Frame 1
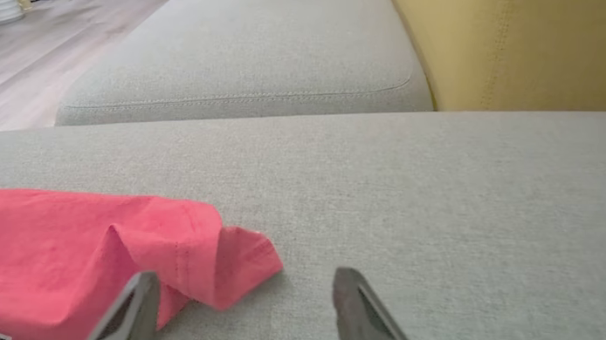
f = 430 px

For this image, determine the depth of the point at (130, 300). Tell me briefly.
It's roughly 8.9 centimeters from the lens.
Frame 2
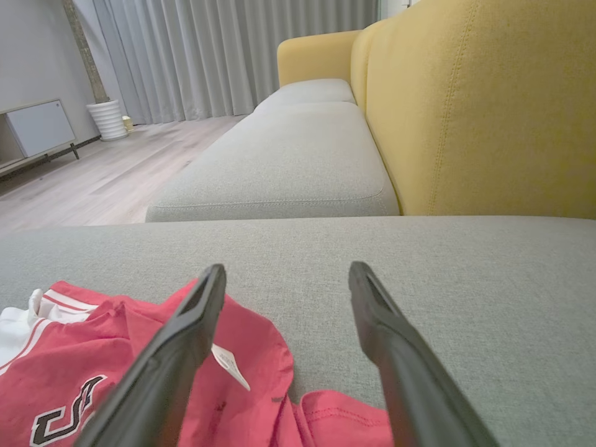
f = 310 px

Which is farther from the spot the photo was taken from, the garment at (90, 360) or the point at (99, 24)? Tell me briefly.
It would be the point at (99, 24).
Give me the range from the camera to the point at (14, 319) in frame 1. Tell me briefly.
16.4 centimeters.
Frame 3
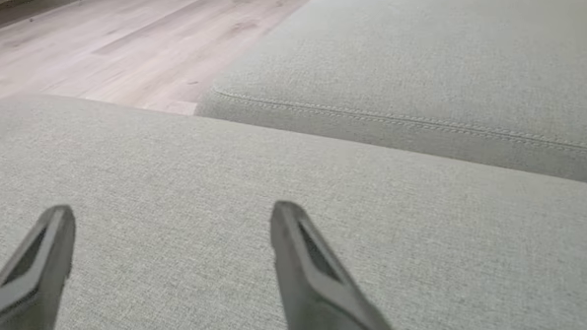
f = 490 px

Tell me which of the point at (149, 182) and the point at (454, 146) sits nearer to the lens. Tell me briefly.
I'd say the point at (149, 182).
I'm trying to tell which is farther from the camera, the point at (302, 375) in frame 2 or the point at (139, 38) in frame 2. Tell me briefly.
The more distant is the point at (139, 38) in frame 2.
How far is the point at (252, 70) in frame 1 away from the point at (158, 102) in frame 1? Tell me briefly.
Estimated: 13.9 centimeters.
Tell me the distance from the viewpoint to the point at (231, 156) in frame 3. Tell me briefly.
It's about 40.8 centimeters away.
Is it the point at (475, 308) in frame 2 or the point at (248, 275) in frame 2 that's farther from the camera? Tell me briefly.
The point at (248, 275) in frame 2, by depth.
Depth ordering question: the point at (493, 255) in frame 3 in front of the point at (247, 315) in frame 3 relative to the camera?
no
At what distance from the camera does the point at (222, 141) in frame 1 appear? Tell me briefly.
The camera is 38.6 centimeters from the point at (222, 141) in frame 1.
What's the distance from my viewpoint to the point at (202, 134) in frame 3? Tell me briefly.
45.9 centimeters or so.
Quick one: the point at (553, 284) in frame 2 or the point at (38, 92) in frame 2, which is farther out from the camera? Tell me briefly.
That's the point at (38, 92) in frame 2.
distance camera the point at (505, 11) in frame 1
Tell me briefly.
The camera is 51.0 centimeters from the point at (505, 11) in frame 1.
